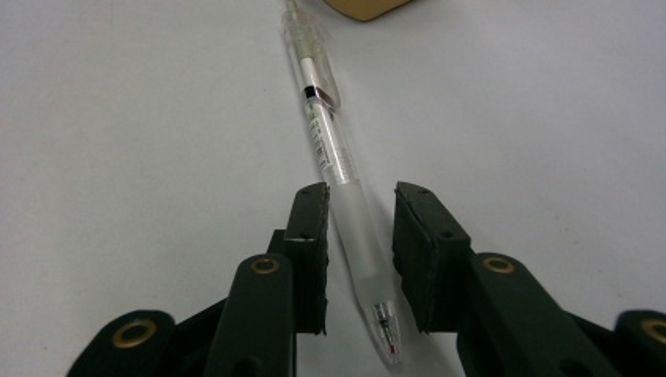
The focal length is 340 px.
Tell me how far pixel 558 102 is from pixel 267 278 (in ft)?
0.457

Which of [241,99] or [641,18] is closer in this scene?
[241,99]

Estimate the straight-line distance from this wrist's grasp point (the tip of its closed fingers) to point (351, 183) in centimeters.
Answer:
1.1

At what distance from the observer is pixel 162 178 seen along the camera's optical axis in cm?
12.4

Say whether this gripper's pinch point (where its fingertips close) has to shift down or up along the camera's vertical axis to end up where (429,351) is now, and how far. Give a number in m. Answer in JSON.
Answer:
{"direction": "down", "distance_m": 0.042}

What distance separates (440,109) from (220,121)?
0.088m

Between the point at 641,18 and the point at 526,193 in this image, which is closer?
the point at 526,193

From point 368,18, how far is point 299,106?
0.055 metres

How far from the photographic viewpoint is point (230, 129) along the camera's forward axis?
0.436 feet

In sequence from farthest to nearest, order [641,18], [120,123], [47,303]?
[641,18], [120,123], [47,303]

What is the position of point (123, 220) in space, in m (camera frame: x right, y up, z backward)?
(-0.072, -0.011, -0.117)

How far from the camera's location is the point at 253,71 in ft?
0.476

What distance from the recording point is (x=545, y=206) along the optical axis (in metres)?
0.120

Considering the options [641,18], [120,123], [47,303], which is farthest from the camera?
[641,18]

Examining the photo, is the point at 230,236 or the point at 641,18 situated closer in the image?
the point at 230,236

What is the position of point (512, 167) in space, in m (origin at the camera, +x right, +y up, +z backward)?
(0.067, 0.008, -0.127)

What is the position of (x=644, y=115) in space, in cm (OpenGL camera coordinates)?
(12.6, 2.9, -13.7)

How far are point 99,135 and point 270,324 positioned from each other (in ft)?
0.391

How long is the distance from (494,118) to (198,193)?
0.384ft

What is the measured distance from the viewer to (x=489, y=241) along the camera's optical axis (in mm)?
115

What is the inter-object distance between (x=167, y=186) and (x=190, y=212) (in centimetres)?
1.4

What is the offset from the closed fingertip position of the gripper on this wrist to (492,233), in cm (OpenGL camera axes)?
(4.6, -0.9, -0.4)

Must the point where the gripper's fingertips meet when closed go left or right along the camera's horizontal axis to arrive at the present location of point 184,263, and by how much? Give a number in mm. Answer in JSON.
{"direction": "left", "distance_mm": 57}

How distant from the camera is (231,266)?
111 millimetres

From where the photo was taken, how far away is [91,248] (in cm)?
11.3

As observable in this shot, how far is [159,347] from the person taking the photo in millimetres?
54

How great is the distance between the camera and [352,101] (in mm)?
139
